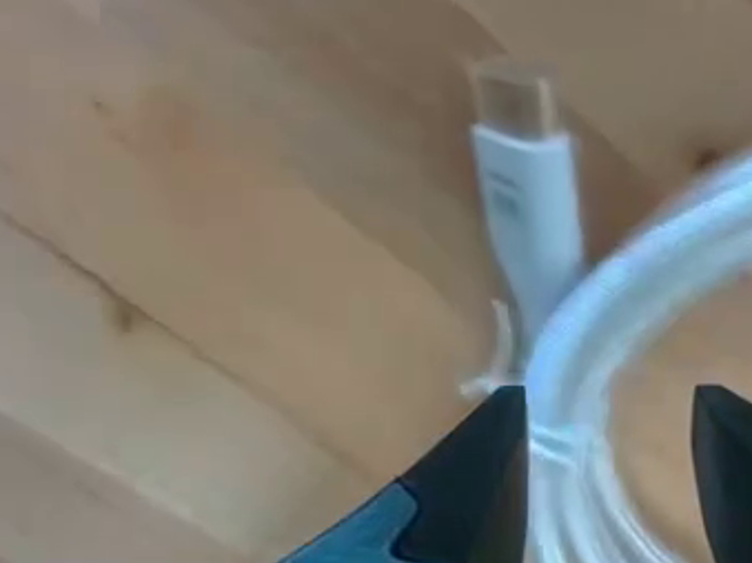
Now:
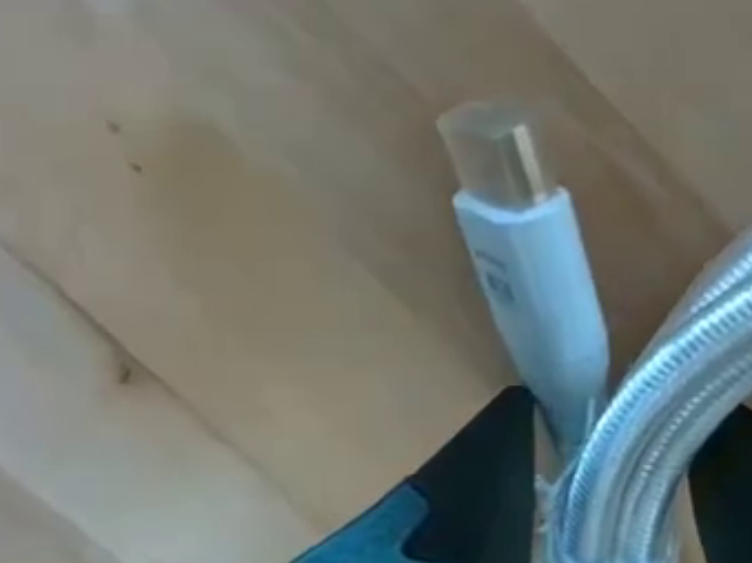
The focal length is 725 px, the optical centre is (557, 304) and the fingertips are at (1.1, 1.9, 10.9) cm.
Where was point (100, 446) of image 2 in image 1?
[108, 389]
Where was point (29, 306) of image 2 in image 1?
[32, 271]
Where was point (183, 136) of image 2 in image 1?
[159, 109]
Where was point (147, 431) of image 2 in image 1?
[150, 369]
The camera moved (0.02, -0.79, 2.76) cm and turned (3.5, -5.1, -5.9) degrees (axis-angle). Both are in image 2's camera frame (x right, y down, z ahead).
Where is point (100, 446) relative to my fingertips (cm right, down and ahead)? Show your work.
Same point in image 1: (108, 389)
Lens distortion: small
Corrected for the turn = (108, 389) rotated by (-3.5, 5.1, 5.9) degrees = (182, 387)
Shift in x = 182 − 100 = 82 px
Pixels from centre = 182 − 557 = -375 px
Depth = (focal length × move right − pixels from centre × move ahead) ÷ shift = (725 × 0.02 − (-375) × 2.76) ÷ 82 = (14.5 − (-1035)) ÷ 82 = 1049.5 ÷ 82 = 12.8 cm
Right of the camera = (x − centre x) × depth ÷ focal length = (100 − 557) × 12.8 ÷ 725 = -8.1 cm
Down from the camera = (y − centre y) × depth ÷ focal length = (446 − 304) × 12.8 ÷ 725 = 2.5 cm
From the fingertips = (right, down, depth) − fingertips = (-8.1, 2.5, 12.8) − (1.1, 1.9, 10.9) = (-9.2, 0.6, 1.9) cm
Between the fingers? no
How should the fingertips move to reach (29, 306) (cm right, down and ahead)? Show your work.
Same point in image 1: (32, 271)
Lens distortion: small
Corrected for the turn = (32, 271) rotated by (-3.5, 5.1, 5.9) degrees = (129, 268)
Shift in x = 129 − 29 = 100 px
Pixels from centre = 129 − 557 = -428 px
Depth = (focal length × move right − pixels from centre × move ahead) ÷ shift = (725 × 0.02 − (-428) × 2.76) ÷ 100 = (14.5 − (-1181.28)) ÷ 100 = 1195.78 ÷ 100 = 12.0 cm
Right of the camera ≈ -8.9 cm
Down from the camera ≈ 0.1 cm
From the fingertips = (right, down, depth) − fingertips = (-8.9, 0.1, 12.0) − (1.1, 1.9, 10.9) = (-10.0, -1.8, 1.1) cm
Between the fingers? no
